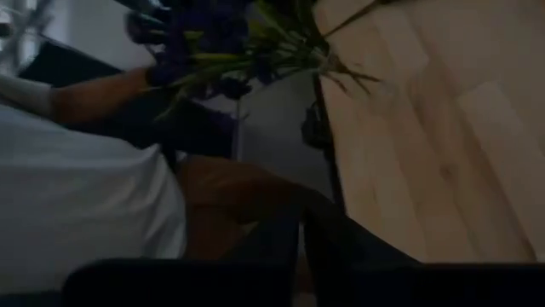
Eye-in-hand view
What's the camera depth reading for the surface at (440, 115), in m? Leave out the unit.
0.357
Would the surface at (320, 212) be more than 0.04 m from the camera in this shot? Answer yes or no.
Yes.
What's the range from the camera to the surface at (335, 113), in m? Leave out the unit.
0.526
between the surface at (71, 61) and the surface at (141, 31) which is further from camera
surface at (71, 61)
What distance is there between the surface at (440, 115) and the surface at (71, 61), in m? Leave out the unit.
2.648
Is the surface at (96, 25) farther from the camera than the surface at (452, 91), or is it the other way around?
surface at (96, 25)
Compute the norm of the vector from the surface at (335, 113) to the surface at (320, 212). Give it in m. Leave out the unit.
0.462
